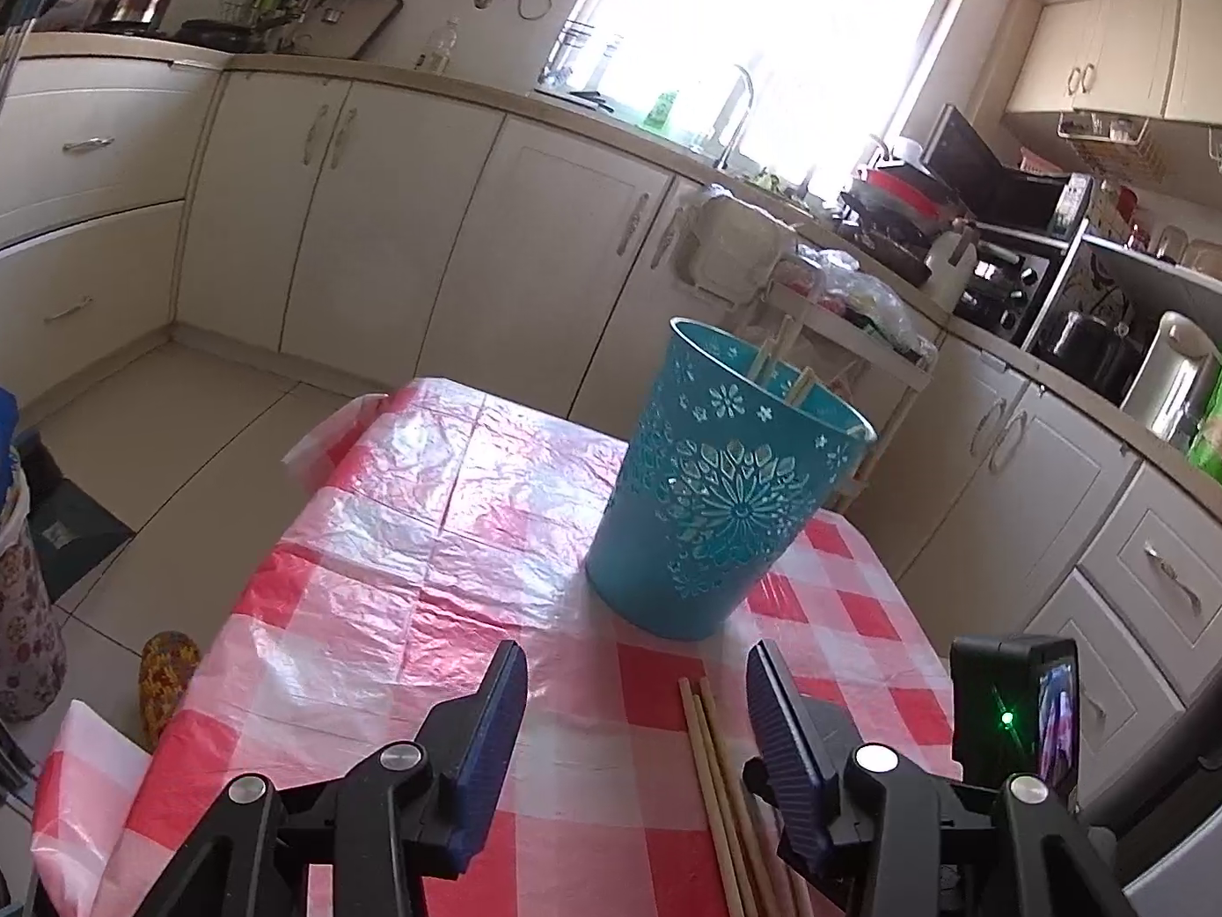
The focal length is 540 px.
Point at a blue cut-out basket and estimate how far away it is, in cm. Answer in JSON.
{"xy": [727, 470], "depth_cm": 25.5}
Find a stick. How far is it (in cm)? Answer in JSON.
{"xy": [692, 723], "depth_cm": 26.5}
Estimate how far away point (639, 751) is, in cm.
24.1
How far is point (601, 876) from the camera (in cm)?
17.7
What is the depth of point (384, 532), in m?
0.28
